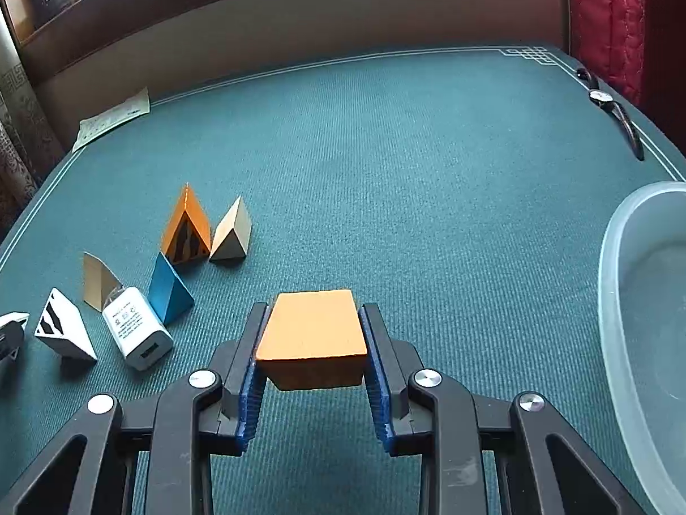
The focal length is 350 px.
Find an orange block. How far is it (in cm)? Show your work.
Position in the image: (312, 331)
Opposite edges: (258, 343), (363, 336)
Span in pixels = √((363 − 258)² + (343 − 336)²) = 105 px
Physical span ≈ 3.0 cm
Depth = focal length × physical span / span in pixels = 350 × 3.0 / 105 = 10.0 cm
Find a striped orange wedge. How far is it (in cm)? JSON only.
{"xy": [187, 232], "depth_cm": 21.2}
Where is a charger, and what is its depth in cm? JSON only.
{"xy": [136, 328], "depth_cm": 17.2}
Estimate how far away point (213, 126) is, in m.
0.374
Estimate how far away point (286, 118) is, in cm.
34.7
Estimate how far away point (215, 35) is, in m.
0.493
